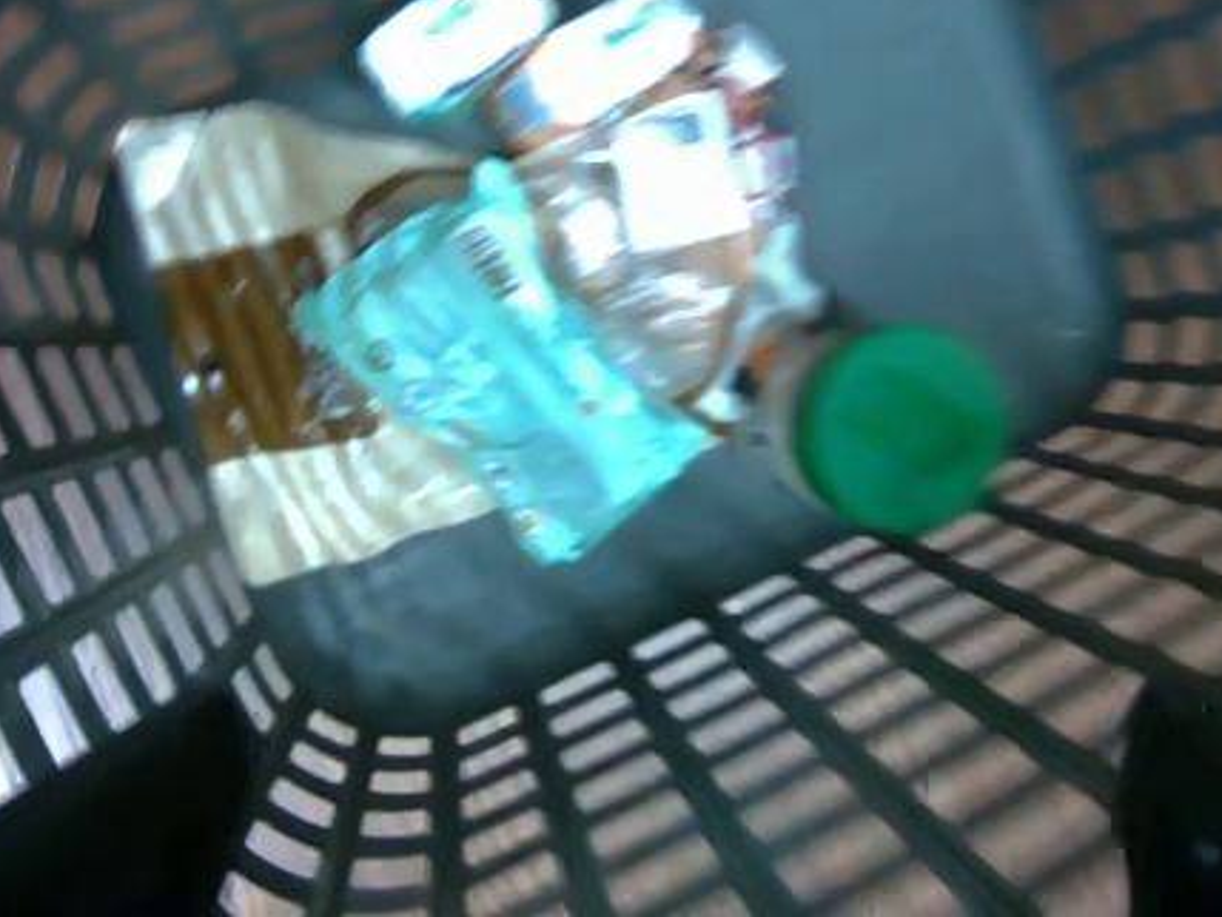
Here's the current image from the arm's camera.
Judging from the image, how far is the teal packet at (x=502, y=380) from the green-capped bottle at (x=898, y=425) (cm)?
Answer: Around 12.8 centimeters.
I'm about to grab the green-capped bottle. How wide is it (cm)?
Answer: roughly 6.4 centimeters
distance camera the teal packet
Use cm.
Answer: Roughly 30.5 centimeters from the viewpoint.
